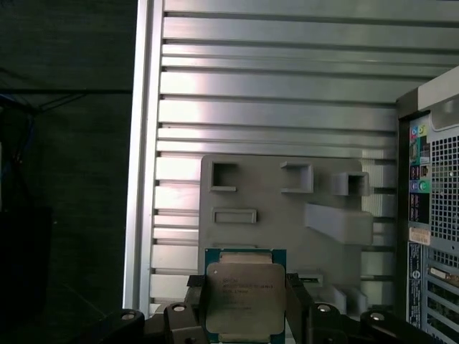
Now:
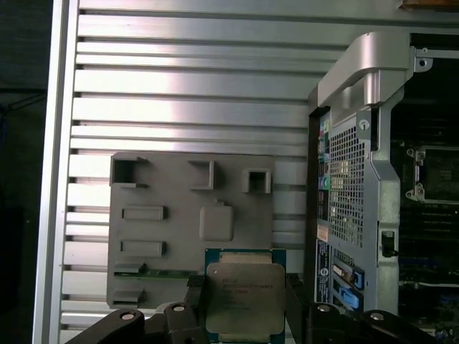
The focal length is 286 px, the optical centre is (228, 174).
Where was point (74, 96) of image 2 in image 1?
[159, 98]
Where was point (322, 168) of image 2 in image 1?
[416, 171]
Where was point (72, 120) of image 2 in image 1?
[158, 122]
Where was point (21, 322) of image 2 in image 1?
[49, 323]
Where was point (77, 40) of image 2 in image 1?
[162, 42]
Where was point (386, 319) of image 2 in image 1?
on the gripper
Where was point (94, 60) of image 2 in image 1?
[180, 62]
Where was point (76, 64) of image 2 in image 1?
[161, 66]
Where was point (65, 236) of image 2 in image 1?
[152, 239]
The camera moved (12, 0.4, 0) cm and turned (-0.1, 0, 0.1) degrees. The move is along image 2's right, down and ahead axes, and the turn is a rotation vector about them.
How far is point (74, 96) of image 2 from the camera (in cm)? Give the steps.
Match in image 1: (159, 98)
Lens distortion: small
Without the rotation = (159, 98) rotated by (0.1, 0, -0.1) degrees = (159, 98)
Shift in x = 159 - 74 = 85 px
Pixels from centre = 159 - 228 = -69 px
Depth = (focal length * move right - pixels from centre * move ahead) / shift = (286 * 12 - (-69) * 0) / 85 = (3432 - 0) / 85 = 3432 / 85 = 40.4 cm
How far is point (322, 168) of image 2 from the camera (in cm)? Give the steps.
Match in image 1: (416, 171)
Lens distortion: small
Without the rotation = (416, 171) rotated by (0.1, 0, -0.1) degrees = (416, 170)
Shift in x = 416 - 322 = 94 px
Pixels from centre = 416 - 228 = 188 px
Depth = (focal length * move right - pixels from centre * move ahead) / shift = (286 * 12 - 188 * 0) / 94 = (3432 - 0) / 94 = 3432 / 94 = 36.5 cm
